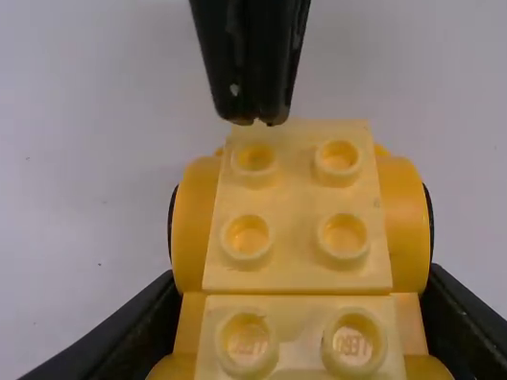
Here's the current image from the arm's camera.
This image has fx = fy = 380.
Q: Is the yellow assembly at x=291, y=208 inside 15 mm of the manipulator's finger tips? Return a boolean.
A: False
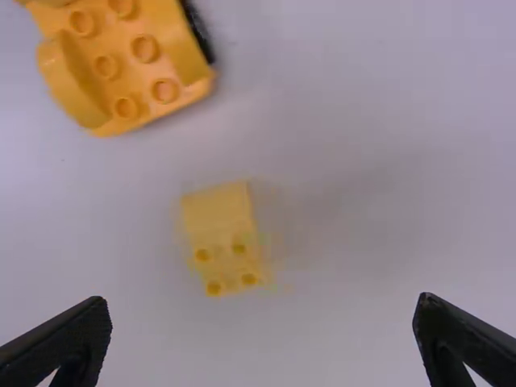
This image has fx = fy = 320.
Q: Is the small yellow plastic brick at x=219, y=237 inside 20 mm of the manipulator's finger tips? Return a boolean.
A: False
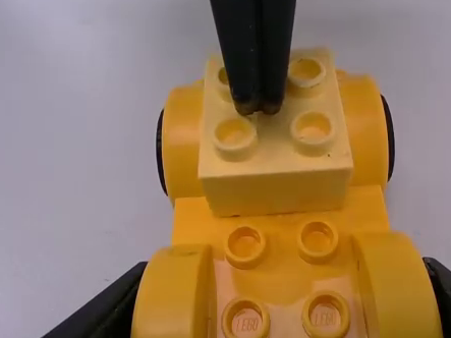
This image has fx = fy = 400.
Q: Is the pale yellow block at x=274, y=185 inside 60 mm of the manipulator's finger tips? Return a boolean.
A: True
